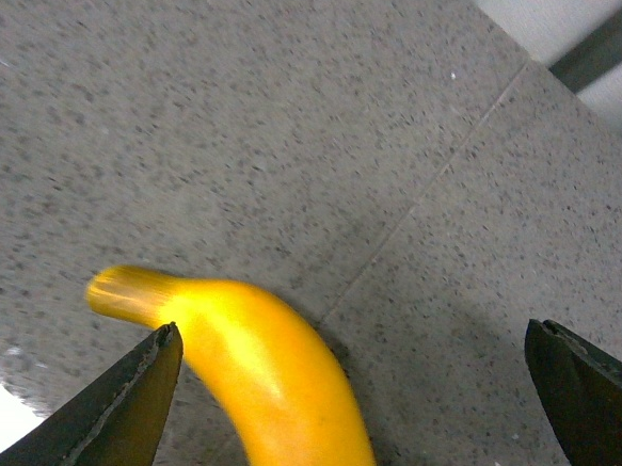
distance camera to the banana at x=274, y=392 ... 5 in
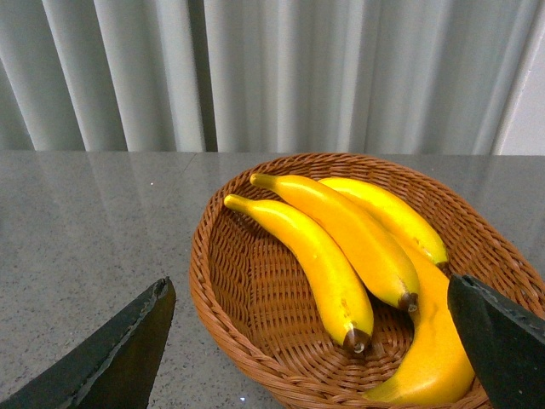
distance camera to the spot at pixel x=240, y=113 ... 25 in
